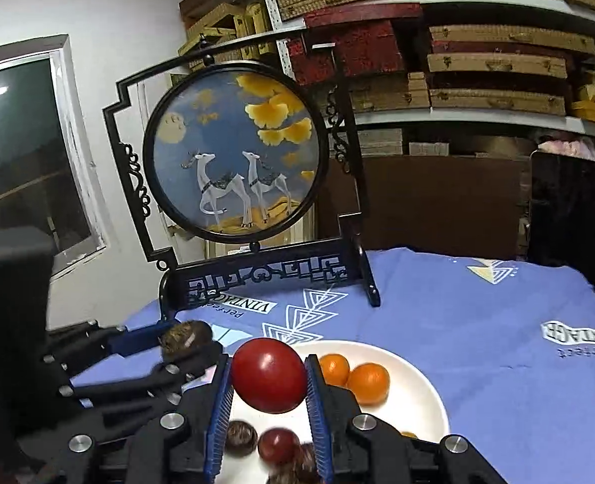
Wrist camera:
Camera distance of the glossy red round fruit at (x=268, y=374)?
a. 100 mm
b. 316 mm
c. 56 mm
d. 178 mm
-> a
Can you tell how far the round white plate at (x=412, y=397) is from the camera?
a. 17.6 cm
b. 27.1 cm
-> b
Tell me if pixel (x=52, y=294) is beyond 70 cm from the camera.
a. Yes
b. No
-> a
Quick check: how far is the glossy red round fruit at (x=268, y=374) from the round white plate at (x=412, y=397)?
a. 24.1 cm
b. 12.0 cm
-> a
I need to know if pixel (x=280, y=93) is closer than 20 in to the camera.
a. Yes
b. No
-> a
